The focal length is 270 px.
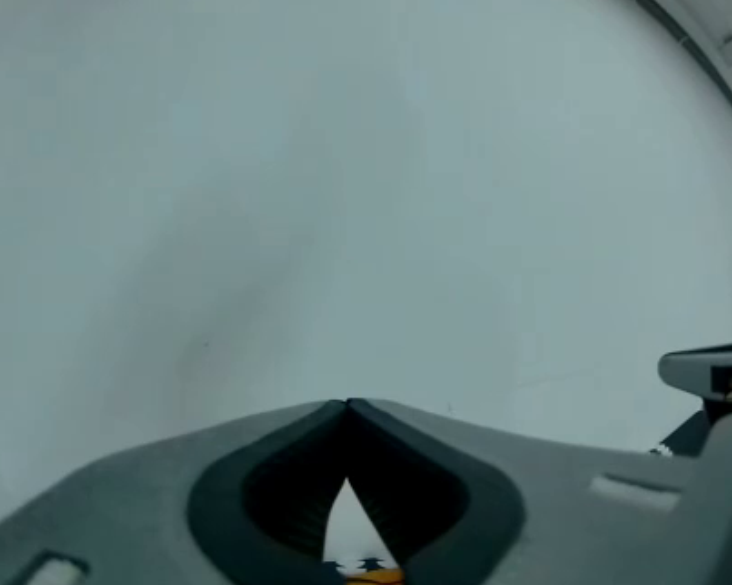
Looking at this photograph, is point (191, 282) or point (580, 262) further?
point (580, 262)

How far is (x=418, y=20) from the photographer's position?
0.40 m

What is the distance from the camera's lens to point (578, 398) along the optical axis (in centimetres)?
45.0

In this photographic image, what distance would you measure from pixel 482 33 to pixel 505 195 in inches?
15.36

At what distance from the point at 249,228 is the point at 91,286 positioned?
10.56 inches

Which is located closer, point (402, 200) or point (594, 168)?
point (402, 200)

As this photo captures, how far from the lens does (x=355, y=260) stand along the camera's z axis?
14.83 inches

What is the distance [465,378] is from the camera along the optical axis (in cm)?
40.8

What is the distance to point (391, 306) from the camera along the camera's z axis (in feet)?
1.27

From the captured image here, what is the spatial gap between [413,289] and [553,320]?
270 mm

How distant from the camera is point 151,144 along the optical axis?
0.32m

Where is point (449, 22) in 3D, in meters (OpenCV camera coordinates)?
(0.186, -0.557, 0.410)

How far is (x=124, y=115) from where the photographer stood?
30.2 centimetres

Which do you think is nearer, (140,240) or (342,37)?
(140,240)

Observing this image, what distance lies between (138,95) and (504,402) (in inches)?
31.53

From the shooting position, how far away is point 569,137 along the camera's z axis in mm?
455

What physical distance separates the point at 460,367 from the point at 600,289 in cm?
34.5

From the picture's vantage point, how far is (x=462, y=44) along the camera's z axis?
0.41m

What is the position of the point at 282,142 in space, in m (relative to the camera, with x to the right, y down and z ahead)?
(-0.121, -0.219, 0.355)

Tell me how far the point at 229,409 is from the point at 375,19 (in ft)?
2.36

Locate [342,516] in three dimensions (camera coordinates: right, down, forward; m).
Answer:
(-0.032, 0.353, 0.370)
